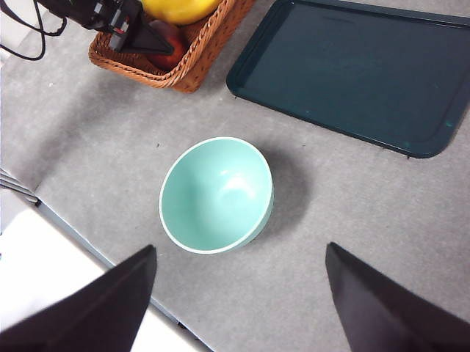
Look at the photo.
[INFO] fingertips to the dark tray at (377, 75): 313 millimetres
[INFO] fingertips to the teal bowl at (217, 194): 258 millimetres
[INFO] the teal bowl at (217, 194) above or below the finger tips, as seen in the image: above
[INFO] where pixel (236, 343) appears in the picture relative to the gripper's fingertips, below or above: below
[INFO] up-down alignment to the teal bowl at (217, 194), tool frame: down: 86 millimetres
